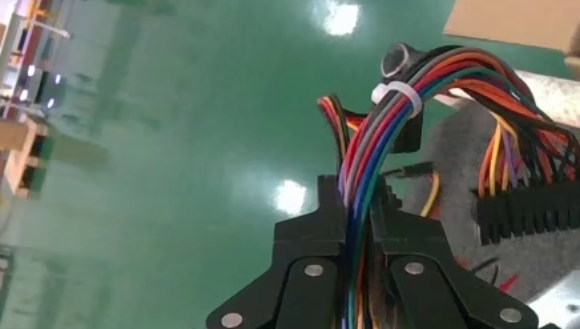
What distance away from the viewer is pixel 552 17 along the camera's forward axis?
39.2 cm

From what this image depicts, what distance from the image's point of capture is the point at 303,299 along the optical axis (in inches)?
4.43

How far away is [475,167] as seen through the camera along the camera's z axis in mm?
486

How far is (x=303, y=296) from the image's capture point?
0.113 m

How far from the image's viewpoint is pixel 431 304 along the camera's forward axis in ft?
0.355

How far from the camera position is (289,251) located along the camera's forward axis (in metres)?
0.132

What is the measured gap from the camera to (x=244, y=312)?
109 mm

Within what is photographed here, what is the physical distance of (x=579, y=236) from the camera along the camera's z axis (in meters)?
0.400

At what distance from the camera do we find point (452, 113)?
1.718 feet
